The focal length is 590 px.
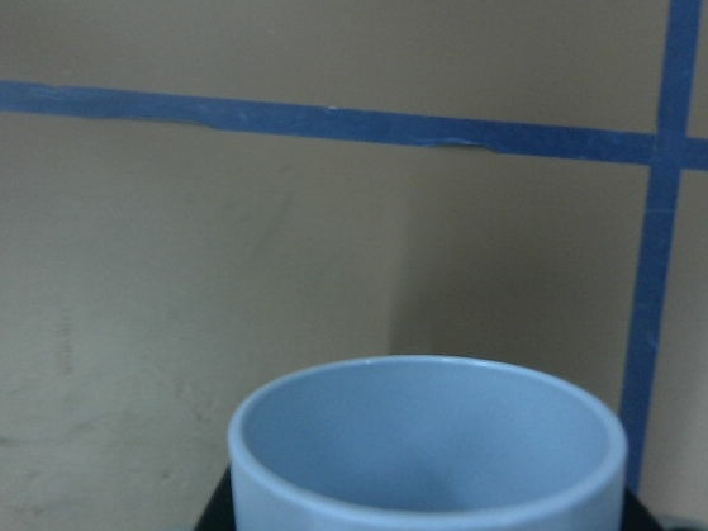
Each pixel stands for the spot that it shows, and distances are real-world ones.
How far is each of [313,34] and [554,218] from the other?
0.330ft

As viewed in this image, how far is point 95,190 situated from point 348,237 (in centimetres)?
8.8

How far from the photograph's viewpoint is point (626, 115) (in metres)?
0.191

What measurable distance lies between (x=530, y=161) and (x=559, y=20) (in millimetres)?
46

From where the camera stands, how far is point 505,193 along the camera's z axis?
196mm

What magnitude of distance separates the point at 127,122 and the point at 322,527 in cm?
15.3

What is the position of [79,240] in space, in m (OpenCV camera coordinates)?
(-0.095, -0.009, 0.206)

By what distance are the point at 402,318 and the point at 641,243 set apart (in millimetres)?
84

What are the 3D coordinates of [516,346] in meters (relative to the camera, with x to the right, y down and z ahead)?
(0.056, 0.028, 0.201)

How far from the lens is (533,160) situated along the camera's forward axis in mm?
194

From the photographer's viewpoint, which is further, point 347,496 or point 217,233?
point 217,233

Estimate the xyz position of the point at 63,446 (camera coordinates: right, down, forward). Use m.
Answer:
(-0.104, 0.065, 0.214)

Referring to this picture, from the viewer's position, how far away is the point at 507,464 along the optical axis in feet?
0.468

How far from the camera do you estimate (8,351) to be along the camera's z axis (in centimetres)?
21.1

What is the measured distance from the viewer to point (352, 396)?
153 mm

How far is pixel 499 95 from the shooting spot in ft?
0.631

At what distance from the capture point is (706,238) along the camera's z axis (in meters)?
0.194

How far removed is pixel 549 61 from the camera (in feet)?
0.625

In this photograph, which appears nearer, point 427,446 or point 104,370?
point 427,446

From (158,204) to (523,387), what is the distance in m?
0.133
